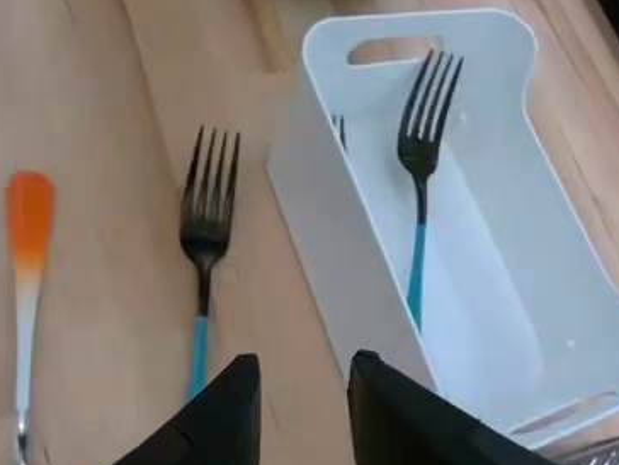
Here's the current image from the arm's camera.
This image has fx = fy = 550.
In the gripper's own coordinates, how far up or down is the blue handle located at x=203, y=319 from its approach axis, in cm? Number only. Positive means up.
-5.5
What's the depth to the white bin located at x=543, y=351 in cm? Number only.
31.0
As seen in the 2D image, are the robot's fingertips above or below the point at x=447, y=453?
Above
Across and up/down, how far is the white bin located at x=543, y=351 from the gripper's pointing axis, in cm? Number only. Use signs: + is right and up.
15.1, -9.2
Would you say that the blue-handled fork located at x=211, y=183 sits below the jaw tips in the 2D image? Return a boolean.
False
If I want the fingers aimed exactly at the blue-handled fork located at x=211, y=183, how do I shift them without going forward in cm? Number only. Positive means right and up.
-3.5, 0.0
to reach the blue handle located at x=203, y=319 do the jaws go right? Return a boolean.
False
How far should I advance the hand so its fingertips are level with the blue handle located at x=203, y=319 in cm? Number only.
14.4
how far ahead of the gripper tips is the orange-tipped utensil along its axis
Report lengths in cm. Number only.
16.1
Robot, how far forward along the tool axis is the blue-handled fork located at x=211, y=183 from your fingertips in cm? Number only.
19.5
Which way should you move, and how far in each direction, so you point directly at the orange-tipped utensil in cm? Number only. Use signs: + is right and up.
-11.8, 0.2
